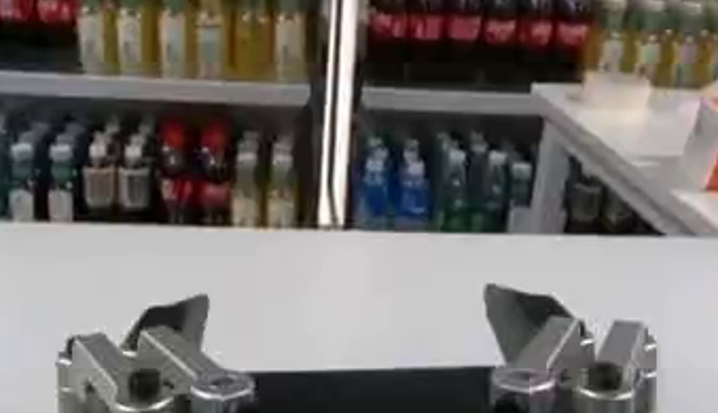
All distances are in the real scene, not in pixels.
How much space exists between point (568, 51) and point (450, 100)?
0.254 m

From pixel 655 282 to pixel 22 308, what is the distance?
0.473 m

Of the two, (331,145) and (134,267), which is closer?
(134,267)

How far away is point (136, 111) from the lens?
4.951ft

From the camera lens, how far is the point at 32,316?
452 millimetres

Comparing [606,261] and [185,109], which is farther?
[185,109]

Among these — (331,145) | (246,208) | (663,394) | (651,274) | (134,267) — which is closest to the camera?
(663,394)

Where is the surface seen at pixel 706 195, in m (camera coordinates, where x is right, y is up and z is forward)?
(0.372, 0.012, 0.763)

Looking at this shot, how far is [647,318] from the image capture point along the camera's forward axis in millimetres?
518

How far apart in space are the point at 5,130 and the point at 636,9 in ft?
4.115

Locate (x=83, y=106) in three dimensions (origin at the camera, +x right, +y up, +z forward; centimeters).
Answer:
(-60.5, 21.9, 150.3)

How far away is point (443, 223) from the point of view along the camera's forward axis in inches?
56.72

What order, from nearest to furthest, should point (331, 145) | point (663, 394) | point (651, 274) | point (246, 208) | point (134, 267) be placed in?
point (663, 394), point (134, 267), point (651, 274), point (331, 145), point (246, 208)

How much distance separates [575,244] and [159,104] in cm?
109.7

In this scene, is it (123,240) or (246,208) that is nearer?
(123,240)

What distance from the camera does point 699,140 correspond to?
0.803 meters

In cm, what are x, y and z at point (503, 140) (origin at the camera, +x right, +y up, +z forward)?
(31.2, 14.5, 153.6)

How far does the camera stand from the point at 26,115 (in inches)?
57.59

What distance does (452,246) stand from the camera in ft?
1.965

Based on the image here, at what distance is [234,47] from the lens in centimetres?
129.9

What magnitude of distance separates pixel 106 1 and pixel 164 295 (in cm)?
93.6

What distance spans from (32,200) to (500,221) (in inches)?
36.73

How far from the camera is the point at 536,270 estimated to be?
22.53 inches
